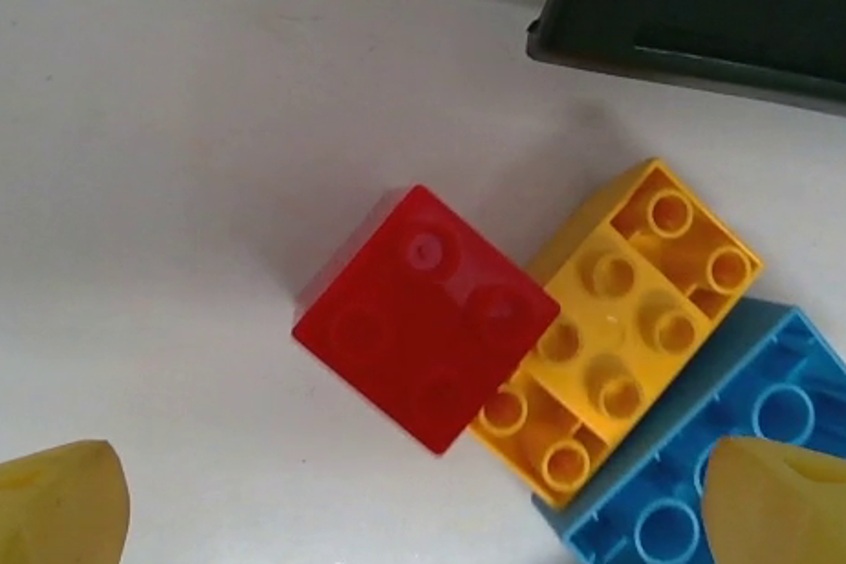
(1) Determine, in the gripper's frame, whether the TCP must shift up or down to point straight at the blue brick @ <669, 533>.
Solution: It's down in the gripper's frame.
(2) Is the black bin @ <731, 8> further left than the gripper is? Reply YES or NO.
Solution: NO.
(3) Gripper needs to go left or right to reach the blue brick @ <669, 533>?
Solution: Confirmed: right.
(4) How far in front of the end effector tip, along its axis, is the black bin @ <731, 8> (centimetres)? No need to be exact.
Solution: Around 5 cm to go.
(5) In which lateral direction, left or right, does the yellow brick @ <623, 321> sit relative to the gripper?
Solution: right
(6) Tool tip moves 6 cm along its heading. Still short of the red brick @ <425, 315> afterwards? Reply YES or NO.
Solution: NO.
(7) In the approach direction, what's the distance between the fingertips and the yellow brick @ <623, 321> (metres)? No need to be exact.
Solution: Around 0.04 m to go.
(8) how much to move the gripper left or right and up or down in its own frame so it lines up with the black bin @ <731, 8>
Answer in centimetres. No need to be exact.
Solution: Move the gripper 5 cm to the right and 5 cm up.
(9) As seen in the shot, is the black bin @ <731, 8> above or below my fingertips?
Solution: The black bin @ <731, 8> appears above the fingertips in the shot.
